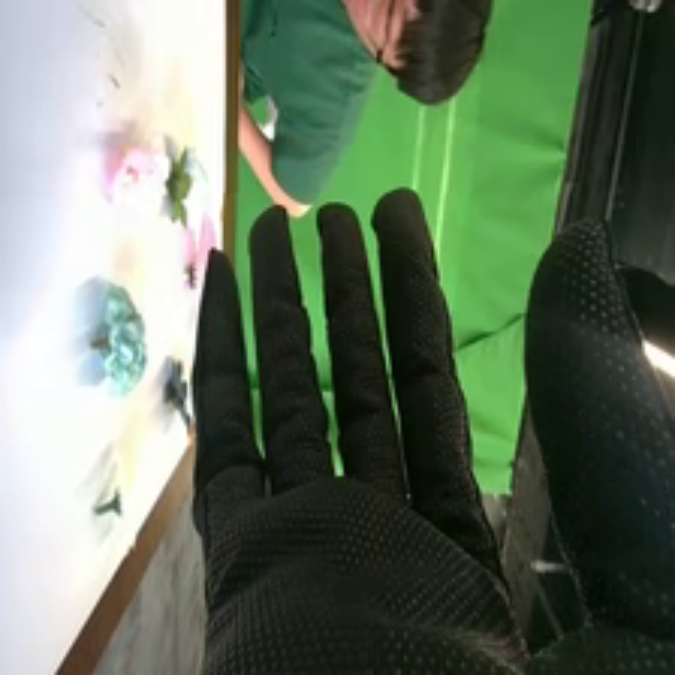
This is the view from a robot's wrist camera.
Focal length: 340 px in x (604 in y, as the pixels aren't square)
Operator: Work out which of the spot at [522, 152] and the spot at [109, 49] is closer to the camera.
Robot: spot at [109, 49]
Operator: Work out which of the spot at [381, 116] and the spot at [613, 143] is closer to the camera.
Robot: spot at [381, 116]
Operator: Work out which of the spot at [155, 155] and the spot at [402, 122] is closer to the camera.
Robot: spot at [155, 155]
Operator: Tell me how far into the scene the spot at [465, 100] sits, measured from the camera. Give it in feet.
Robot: 4.4
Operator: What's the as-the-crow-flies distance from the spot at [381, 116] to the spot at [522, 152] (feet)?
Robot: 1.9
